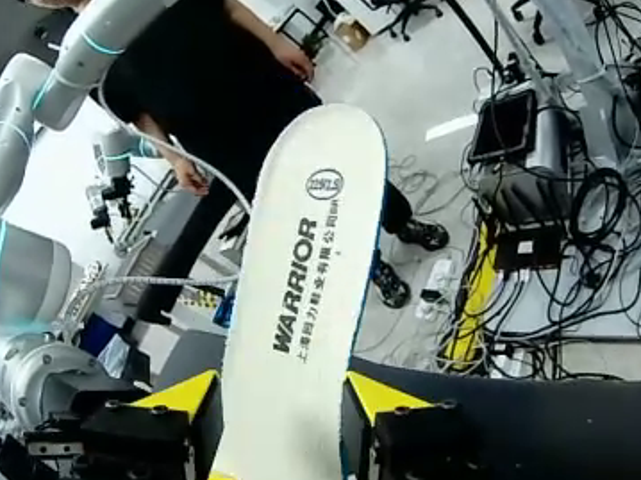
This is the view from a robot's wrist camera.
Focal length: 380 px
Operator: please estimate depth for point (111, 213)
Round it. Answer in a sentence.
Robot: In this image, the depth of point (111, 213) is roughly 1.9 m.
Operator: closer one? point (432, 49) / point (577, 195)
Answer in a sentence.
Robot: Between point (432, 49) and point (577, 195), the one that comes first in depth is point (577, 195).
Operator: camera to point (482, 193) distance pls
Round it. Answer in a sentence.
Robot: In this image, the depth of point (482, 193) is roughly 1.0 m.
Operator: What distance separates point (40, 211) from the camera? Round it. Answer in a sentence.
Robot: The camera is separated from point (40, 211) by 3.6 m.
